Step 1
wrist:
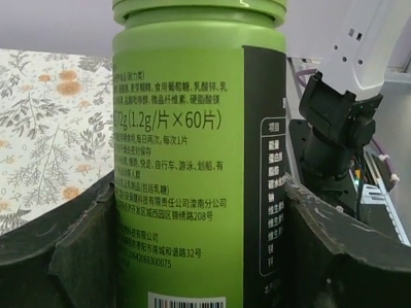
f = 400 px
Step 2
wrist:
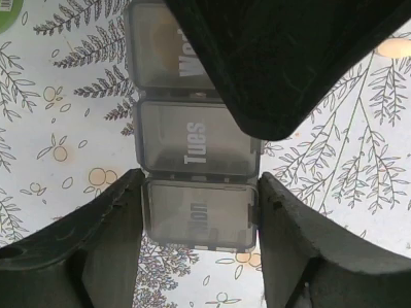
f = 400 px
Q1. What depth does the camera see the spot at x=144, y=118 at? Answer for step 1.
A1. About 98 millimeters.

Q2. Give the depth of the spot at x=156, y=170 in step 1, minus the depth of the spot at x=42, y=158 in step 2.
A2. -128 millimeters.

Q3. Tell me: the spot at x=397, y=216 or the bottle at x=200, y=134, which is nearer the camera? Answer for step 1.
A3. The bottle at x=200, y=134.

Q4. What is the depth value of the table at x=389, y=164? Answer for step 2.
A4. About 219 millimeters.

